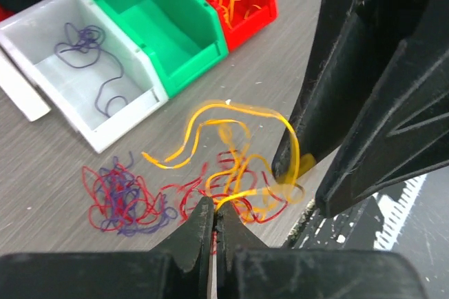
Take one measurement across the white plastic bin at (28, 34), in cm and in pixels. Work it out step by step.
Actual span ~ 12.2 cm
Opposite edges: (47, 94), (118, 28)
Apparent span = sqrt((118 - 47)**2 + (94 - 28)**2) = 97 px
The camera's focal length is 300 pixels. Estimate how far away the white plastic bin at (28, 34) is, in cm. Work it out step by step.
Depth = focal length * actual span / apparent span = 300 * 12.2 / 97 = 37.7 cm
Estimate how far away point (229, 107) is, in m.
0.460
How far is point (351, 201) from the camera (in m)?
0.118
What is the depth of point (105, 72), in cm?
43.1
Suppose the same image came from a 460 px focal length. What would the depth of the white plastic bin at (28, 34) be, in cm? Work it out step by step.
Depth = focal length * actual span / apparent span = 460 * 12.2 / 97 = 57.9 cm
